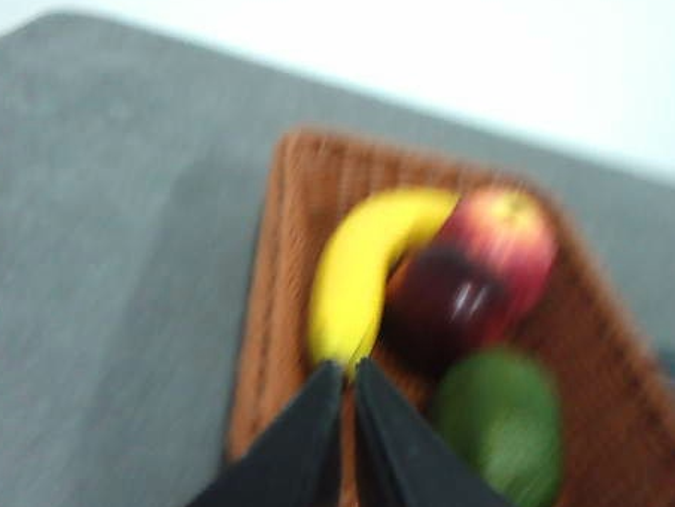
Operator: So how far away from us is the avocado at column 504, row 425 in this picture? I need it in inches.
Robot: 10.5in
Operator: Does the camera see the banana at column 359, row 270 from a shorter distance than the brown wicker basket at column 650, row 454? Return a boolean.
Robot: false
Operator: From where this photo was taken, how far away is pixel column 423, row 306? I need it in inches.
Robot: 13.1in
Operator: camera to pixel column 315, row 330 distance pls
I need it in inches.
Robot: 12.5in
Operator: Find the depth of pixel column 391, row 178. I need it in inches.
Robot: 18.2in
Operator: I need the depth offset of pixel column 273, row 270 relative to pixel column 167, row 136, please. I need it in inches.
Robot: -8.8in
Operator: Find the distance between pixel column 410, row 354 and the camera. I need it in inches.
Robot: 13.5in
